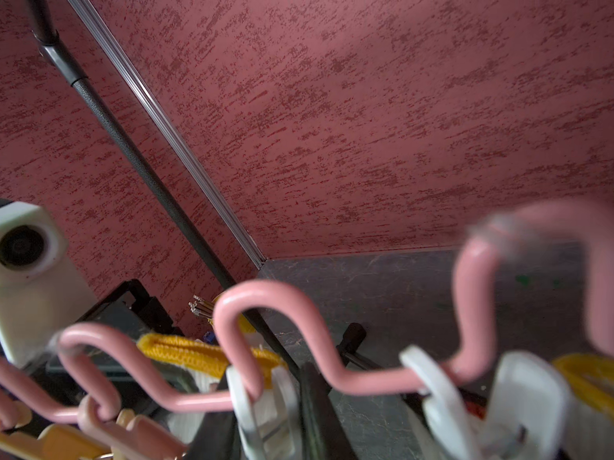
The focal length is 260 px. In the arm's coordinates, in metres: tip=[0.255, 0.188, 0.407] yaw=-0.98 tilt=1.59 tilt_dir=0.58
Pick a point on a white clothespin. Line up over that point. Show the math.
White clothespin: pixel (246, 413)
Spot straight below the gripper: (273, 380)
Gap right in the picture: about 0.002 m
Gap up in the picture: about -0.021 m
Picture right, in the arm's axes = (cos(yaw), sin(yaw)) = (cos(-0.98), sin(-0.98)) = (0.557, -0.830)
Picture up, in the arm's axes = (-sin(yaw), cos(yaw)) = (0.830, 0.557)
Move = gap right * picture right + gap up * picture up = 0.002 * (0.557, -0.830) + (-0.021) * (0.830, 0.557) = (-0.016, -0.013) m
New position = tip + move = (0.255, 0.188) + (-0.016, -0.013) = (0.239, 0.175) m
Distance to move = sqrt((-0.016)^2 + (-0.013)^2) = 0.021 m
Lined up before the move (within 0.02 m)? 0.021 >= 0.02, so no
